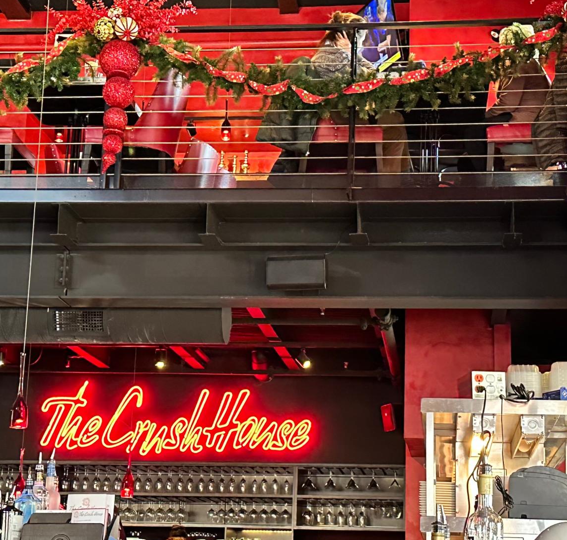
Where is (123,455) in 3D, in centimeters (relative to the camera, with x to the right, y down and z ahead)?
(-196, 228, 1118)

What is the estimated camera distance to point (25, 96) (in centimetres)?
605

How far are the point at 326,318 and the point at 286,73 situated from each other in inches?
148

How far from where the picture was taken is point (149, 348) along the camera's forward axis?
457 inches

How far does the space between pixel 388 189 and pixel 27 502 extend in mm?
2951

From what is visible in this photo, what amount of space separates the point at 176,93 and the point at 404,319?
373cm

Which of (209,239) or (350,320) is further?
(350,320)

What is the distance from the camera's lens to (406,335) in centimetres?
758

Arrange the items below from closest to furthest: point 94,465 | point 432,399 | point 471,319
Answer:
1. point 432,399
2. point 471,319
3. point 94,465

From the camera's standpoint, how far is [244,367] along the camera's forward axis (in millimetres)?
11402

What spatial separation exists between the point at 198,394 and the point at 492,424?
641 centimetres

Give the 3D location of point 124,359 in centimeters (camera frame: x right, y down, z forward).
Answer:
(-204, 115, 1165)

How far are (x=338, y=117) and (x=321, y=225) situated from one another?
0.75 meters

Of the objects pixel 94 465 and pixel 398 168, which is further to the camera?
pixel 94 465

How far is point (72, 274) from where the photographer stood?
6.36 m

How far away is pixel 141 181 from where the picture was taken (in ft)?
20.4

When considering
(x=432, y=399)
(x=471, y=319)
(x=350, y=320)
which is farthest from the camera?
(x=350, y=320)

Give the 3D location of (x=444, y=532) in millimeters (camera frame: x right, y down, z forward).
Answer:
(538, 877, 3032)

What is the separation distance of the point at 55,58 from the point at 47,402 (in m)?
6.53

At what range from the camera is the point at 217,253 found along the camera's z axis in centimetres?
634

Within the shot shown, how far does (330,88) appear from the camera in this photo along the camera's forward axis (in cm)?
586

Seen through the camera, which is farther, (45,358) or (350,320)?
(45,358)

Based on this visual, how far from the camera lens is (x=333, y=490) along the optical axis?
11023 mm
